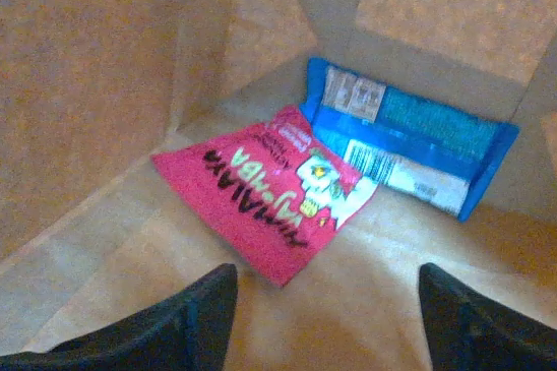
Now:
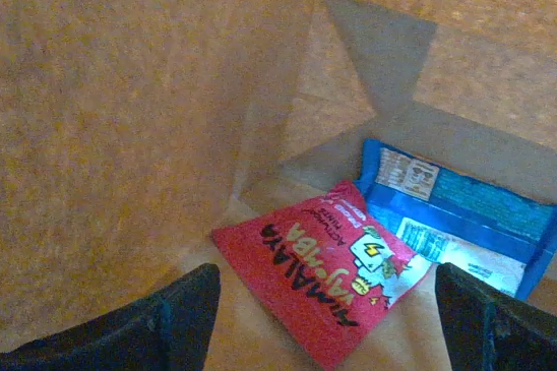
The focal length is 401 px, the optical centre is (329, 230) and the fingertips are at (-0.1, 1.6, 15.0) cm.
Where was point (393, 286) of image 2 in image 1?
[340, 207]
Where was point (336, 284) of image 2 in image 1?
[284, 206]
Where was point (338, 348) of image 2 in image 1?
[288, 267]
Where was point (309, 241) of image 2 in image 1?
[254, 165]
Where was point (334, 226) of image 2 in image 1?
[280, 150]
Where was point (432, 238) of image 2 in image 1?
[379, 160]
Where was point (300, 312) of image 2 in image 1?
[248, 235]
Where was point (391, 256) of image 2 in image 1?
[339, 178]
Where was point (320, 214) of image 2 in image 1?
[265, 139]
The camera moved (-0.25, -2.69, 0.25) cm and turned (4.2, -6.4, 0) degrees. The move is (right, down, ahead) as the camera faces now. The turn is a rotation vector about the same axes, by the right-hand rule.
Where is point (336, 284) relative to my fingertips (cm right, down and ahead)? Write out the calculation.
Match in image 1: (284, 206)
Lens distortion: small
With the camera's turn undone = (284, 206) rotated by (-4.2, 6.4, 0) degrees = (329, 236)
Shift in y = 236 − 284 = -48 px
Pixels from centre = 236 − 230 = 6 px
Depth = (focal length × move down − pixels from centre × move ahead) ÷ shift = (401 × (-2.69) − 6 × 0.25) ÷ (-48) = (-1078.69 − 1.5) ÷ (-48) = -1080.19 ÷ (-48) = 22.5 cm
Right of the camera = (x − centre x) × depth ÷ focal length = (336 − 329) × 22.5 ÷ 401 = 0.4 cm
Down from the camera = (y − centre y) × depth ÷ focal length = (284 − 230) × 22.5 ÷ 401 = 3.0 cm
From the fingertips = (right, down, depth) − fingertips = (0.4, 3.0, 22.5) − (-0.1, 1.6, 15.0) = (0.5, 1.4, 7.5) cm
Between the fingers? no
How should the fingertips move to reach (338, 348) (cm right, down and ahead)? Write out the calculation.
Match in image 1: (288, 267)
Lens distortion: small
With the camera's turn undone = (288, 267) rotated by (-4.2, 6.4, 0) degrees = (333, 297)
Shift in y = 297 − 348 = -51 px
Pixels from centre = 297 − 230 = 67 px
Depth = (focal length × move down − pixels from centre × move ahead) ÷ shift = (401 × (-2.69) − 67 × 0.25) ÷ (-51) = (-1078.69 − 16.75) ÷ (-51) = -1095.44 ÷ (-51) = 21.5 cm
Right of the camera = (x − centre x) × depth ÷ focal length = (338 − 329) × 21.5 ÷ 401 = 0.5 cm
Down from the camera = (y − centre y) × depth ÷ focal length = (348 − 230) × 21.5 ÷ 401 = 6.3 cm
From the fingertips = (right, down, depth) − fingertips = (0.5, 6.3, 21.5) − (-0.1, 1.6, 15.0) = (0.6, 4.7, 6.5) cm
Between the fingers? no
